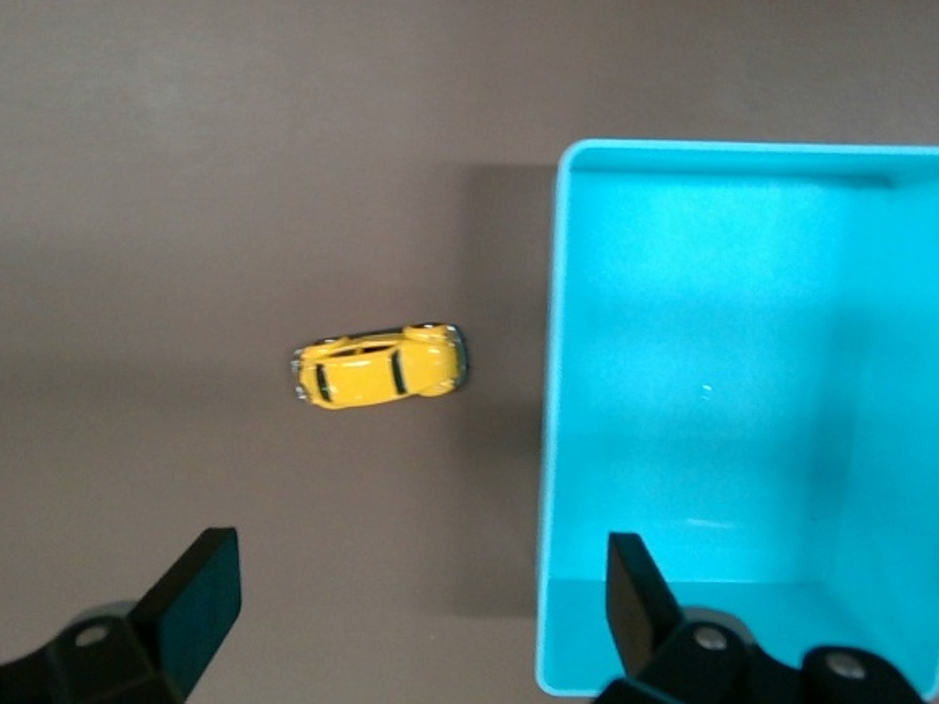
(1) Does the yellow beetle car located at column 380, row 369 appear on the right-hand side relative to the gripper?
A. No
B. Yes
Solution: A
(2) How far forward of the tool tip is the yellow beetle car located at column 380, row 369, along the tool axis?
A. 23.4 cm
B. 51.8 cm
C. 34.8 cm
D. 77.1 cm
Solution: A
